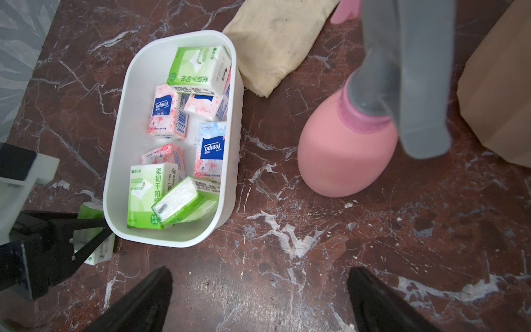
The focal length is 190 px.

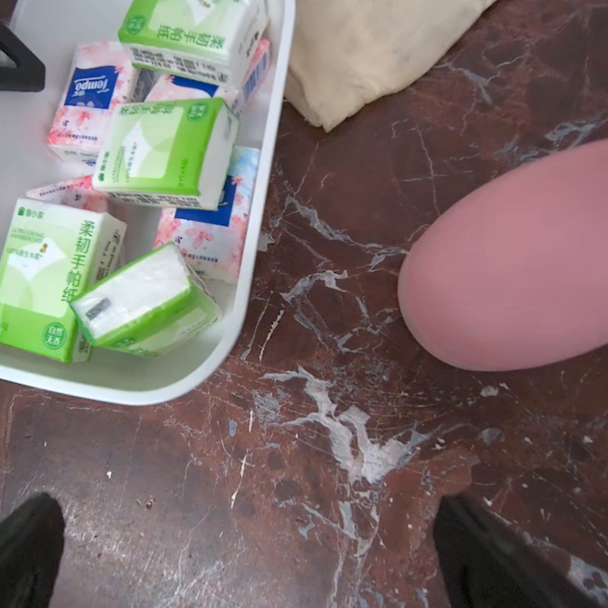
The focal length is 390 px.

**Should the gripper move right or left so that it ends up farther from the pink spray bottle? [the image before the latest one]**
left

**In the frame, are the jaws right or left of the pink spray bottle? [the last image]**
left

